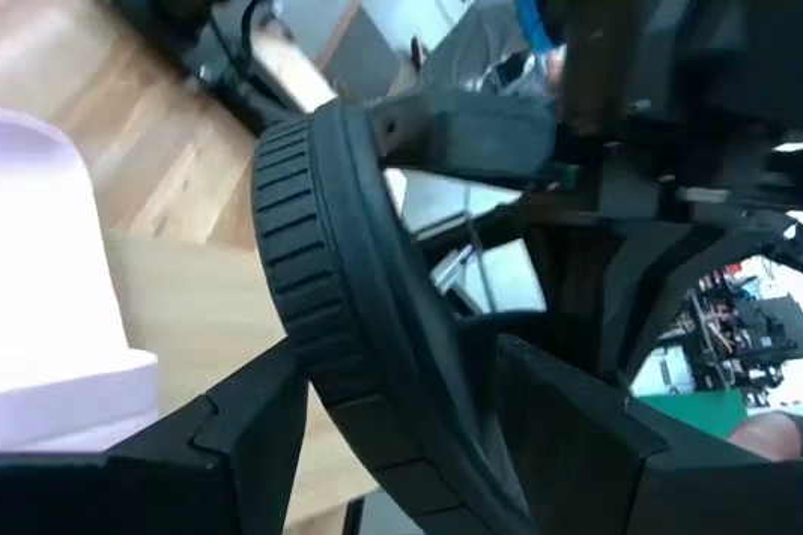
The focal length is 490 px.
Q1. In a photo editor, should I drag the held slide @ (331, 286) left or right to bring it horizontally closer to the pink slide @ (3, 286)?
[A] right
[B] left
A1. B

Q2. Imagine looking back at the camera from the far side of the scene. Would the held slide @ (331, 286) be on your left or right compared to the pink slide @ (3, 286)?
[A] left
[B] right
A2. A

